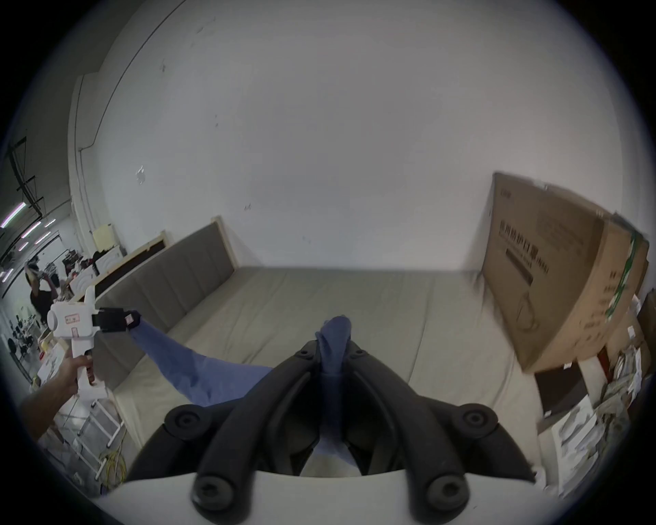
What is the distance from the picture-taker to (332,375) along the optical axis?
87 millimetres

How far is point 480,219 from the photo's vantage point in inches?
27.07

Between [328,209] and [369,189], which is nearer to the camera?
[369,189]

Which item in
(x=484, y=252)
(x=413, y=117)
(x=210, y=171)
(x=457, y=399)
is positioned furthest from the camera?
(x=210, y=171)

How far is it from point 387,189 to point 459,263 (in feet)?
1.673

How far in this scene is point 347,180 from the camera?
0.805m

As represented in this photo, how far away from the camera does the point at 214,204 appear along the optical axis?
3.555ft

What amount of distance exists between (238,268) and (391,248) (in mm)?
1001

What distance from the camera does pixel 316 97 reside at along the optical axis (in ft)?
2.090

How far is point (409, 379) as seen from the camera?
0.440m

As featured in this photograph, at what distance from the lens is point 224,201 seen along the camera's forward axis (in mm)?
1050

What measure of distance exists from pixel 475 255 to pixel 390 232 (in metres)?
0.452

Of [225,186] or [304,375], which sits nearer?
[304,375]

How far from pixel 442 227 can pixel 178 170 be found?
1712 mm

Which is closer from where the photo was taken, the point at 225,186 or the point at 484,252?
the point at 484,252

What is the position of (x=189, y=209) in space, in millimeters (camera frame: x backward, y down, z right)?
(-1178, -400, -1040)

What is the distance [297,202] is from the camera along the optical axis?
0.927m

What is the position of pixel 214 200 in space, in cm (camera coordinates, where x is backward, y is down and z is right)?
(-106.5, -40.1, -72.5)

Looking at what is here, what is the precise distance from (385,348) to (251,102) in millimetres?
1217

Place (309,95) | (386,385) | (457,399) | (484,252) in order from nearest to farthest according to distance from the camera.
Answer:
1. (386,385)
2. (457,399)
3. (309,95)
4. (484,252)

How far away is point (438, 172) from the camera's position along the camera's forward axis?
662 millimetres

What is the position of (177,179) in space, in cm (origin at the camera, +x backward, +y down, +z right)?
(-107.2, -62.3, -112.5)

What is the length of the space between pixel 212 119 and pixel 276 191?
64.0 centimetres
